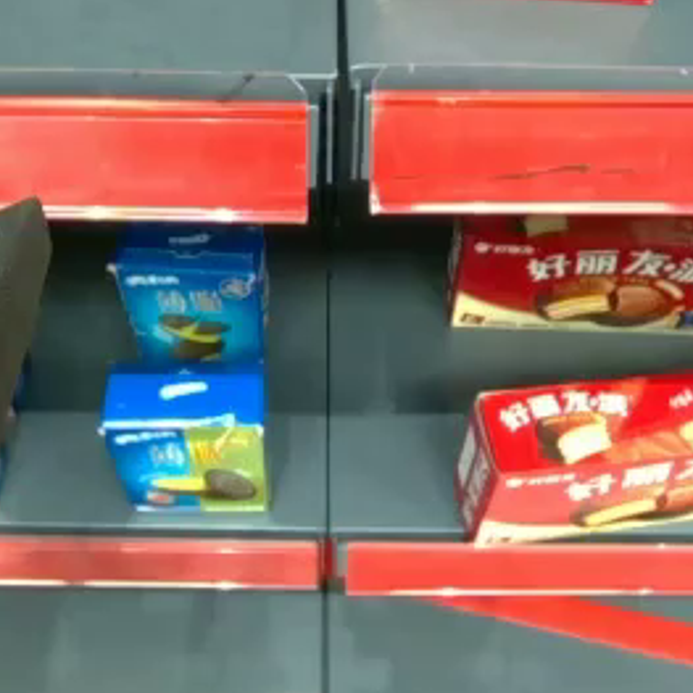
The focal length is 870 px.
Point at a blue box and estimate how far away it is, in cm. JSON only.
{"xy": [188, 270], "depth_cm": 57.9}
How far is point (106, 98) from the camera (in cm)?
27.9
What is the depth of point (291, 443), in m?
0.655
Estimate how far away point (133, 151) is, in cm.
28.0
